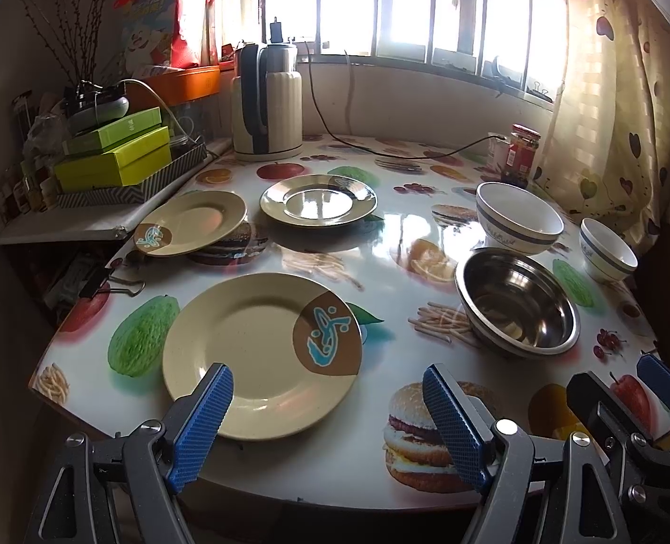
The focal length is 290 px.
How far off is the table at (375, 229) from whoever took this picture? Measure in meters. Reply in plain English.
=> From where the picture was taken, the table at (375, 229) is about 0.341 m away.
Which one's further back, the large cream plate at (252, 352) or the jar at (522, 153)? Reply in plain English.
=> Between the large cream plate at (252, 352) and the jar at (522, 153), the more distant from the lens is the jar.
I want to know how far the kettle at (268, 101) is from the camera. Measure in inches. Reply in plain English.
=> The camera is separated from the kettle at (268, 101) by 17.8 in.
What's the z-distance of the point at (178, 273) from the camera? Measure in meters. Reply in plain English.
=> Measured from the camera, the point at (178, 273) is 0.270 m away.
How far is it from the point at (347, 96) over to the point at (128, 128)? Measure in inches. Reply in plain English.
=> The distance separating the point at (347, 96) and the point at (128, 128) is roughly 20.4 in.
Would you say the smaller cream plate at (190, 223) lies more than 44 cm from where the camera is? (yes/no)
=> No.
